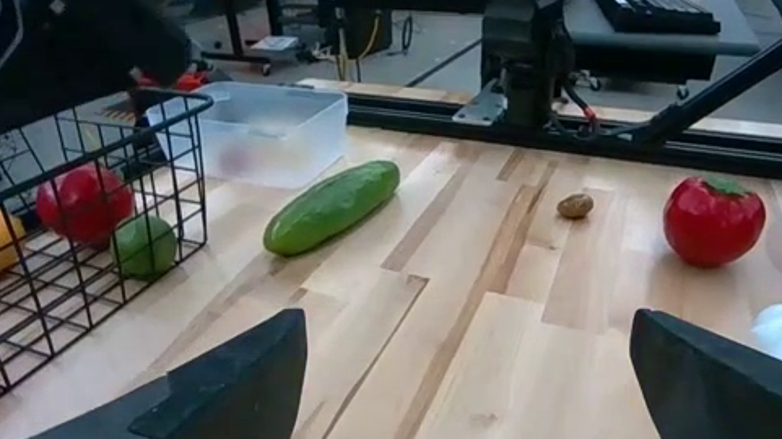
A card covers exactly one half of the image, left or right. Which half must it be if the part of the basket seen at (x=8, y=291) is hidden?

Left.

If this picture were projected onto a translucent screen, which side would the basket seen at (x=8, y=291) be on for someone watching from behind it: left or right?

Right.

